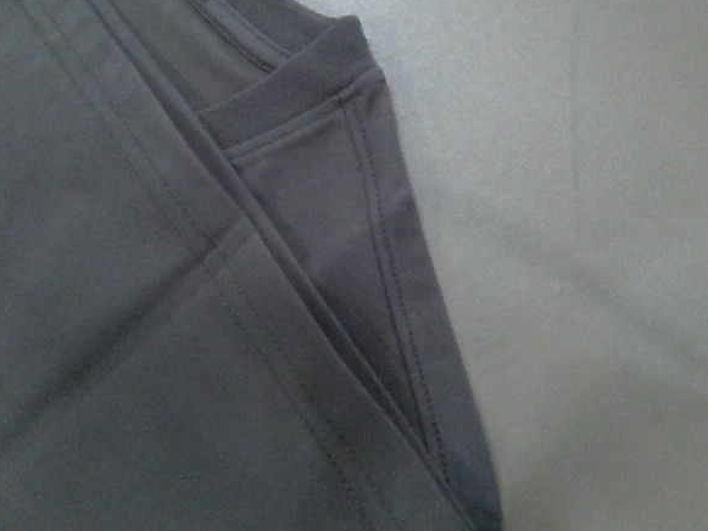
Seen from the camera, the spot at pixel (499,261) lies at a depth of 0.159 m.
The estimated depth of the spot at pixel (199,525) from the camera is 0.162 m.
The depth of the spot at pixel (439,424) is 0.154 m.
The segment joining the spot at pixel (207,94) and the spot at pixel (392,230) has a length of 0.076 m.
The spot at pixel (207,94) is at a depth of 0.181 m.
Out of the spot at pixel (346,467) and the spot at pixel (204,116), closest to the camera is the spot at pixel (346,467).
From the viewpoint of this photo, the spot at pixel (392,230) is 0.164 m away.
